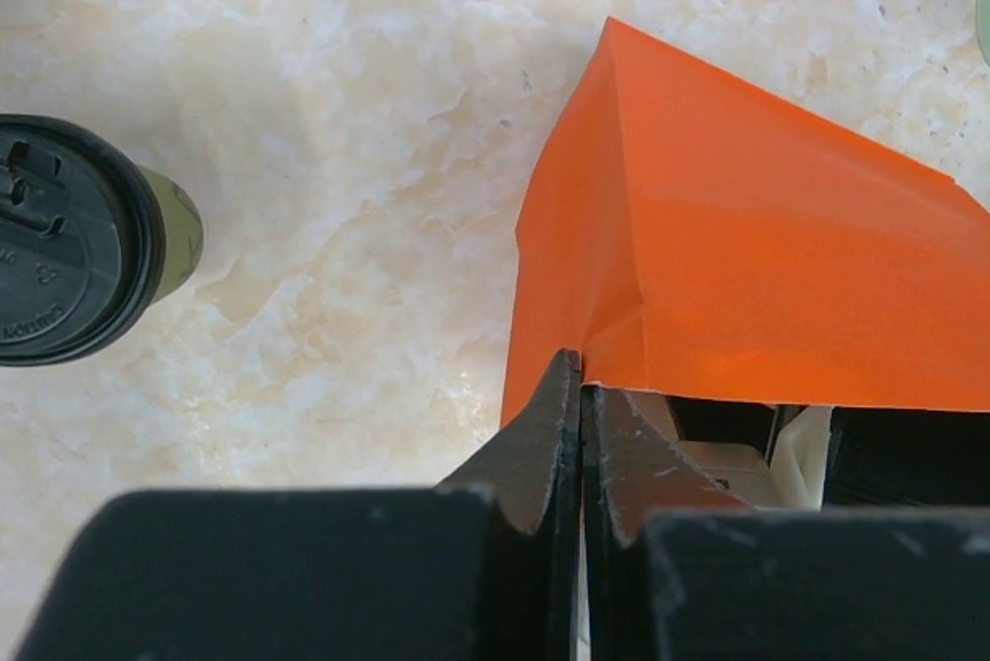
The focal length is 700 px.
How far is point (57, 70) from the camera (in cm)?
33.7
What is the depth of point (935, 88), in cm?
43.4
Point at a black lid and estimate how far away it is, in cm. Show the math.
Location: (21, 209)
Opposite edges: (25, 117), (25, 364)
Apparent span = 364 - 117 = 247 px
Real span ≈ 8.6 cm
Depth = focal length * real span / apparent span = 700 * 8.6 / 247 = 24.4 cm
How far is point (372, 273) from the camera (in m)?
0.38
